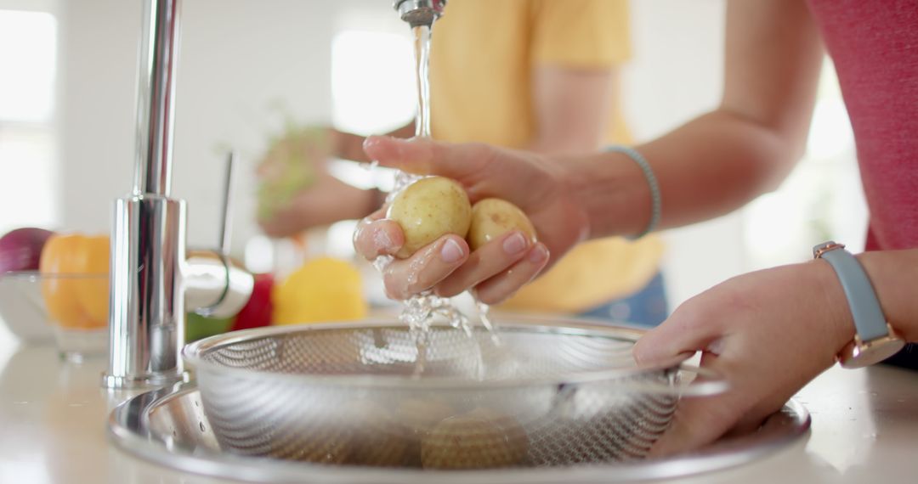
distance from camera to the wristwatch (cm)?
approx. 64.2 centimeters
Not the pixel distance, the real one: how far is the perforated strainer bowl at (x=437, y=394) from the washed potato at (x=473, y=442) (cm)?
approx. 4.1 centimeters
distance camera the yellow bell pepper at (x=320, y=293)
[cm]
approx. 113.2 centimeters
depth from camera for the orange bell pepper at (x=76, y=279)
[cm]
approx. 91.0 centimeters
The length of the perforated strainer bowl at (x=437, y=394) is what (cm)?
approx. 25.1 centimeters
